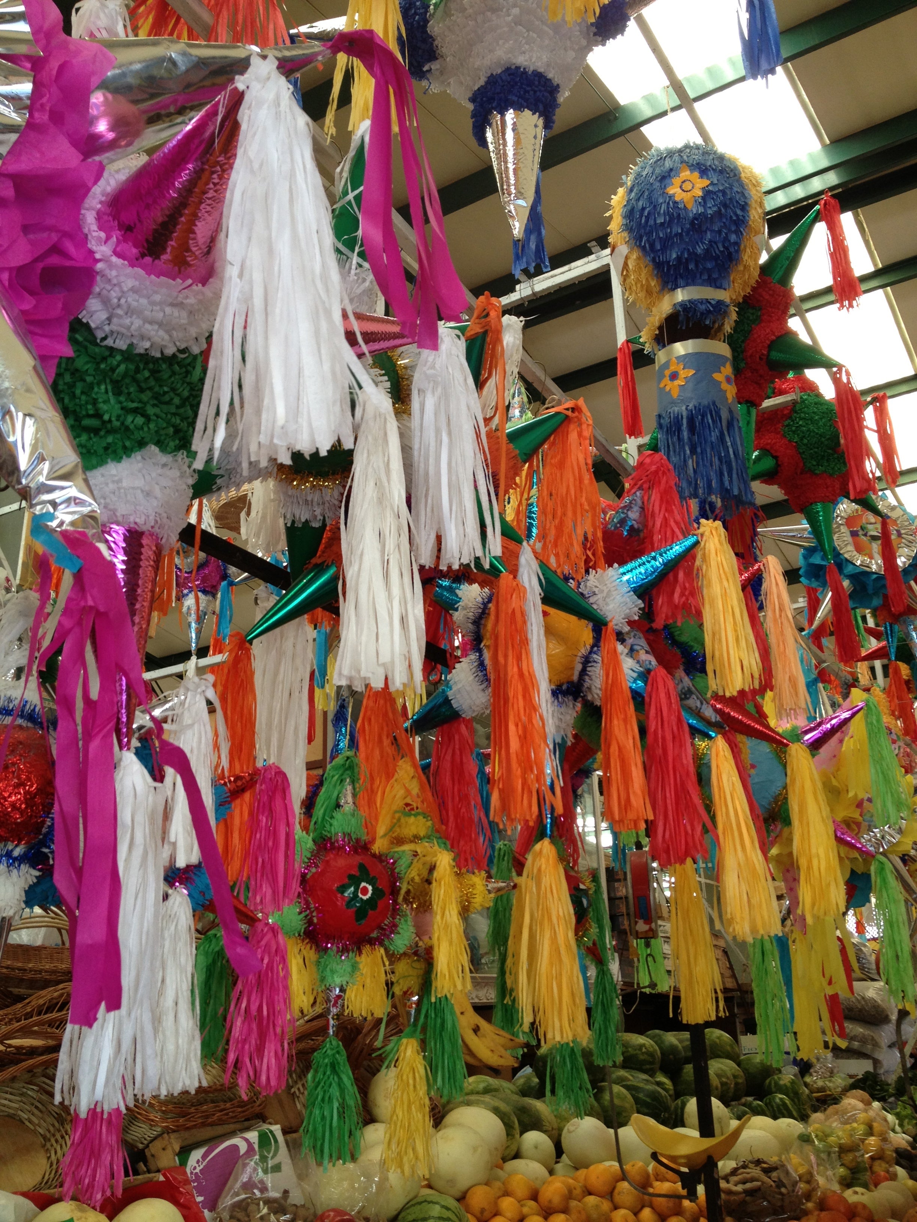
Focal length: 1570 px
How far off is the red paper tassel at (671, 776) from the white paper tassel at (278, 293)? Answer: ~1.17 m.
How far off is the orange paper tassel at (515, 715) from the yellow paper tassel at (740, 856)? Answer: ~0.62 m.
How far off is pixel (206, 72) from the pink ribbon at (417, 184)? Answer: ~0.24 m.
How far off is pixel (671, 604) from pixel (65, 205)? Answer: ~1.37 m.
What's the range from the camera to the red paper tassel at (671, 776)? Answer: ~2.44 m.
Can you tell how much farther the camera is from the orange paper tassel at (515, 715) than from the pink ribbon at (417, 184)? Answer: ~0.41 m.
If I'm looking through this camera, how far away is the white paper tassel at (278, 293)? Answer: ~1.55 m.
